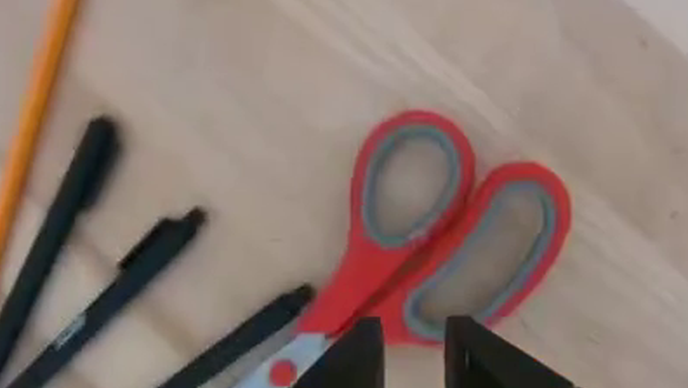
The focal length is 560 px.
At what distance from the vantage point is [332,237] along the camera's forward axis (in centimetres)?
19.8

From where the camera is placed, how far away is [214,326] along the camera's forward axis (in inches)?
8.30

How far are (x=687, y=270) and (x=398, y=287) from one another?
9.2 cm

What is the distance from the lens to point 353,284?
7.45 inches

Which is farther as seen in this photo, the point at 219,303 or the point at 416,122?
the point at 219,303

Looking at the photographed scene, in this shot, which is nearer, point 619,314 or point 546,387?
point 546,387

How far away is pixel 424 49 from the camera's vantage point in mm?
186

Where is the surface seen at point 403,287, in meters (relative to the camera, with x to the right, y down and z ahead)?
(0.020, 0.031, 0.184)

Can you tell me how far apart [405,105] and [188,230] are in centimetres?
8.9

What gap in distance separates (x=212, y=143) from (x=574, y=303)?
0.137m

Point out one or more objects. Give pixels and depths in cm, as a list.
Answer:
- red-handled scissors (405,258): 18.4 cm

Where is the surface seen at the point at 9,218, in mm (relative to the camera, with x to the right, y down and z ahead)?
(-132, 10, 223)

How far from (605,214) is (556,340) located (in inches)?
1.76

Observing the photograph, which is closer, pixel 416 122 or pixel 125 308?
pixel 416 122

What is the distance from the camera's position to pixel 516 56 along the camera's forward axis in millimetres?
179

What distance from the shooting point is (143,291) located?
216 mm

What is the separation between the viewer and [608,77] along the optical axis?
0.174 meters

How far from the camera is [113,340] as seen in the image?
22.0 cm
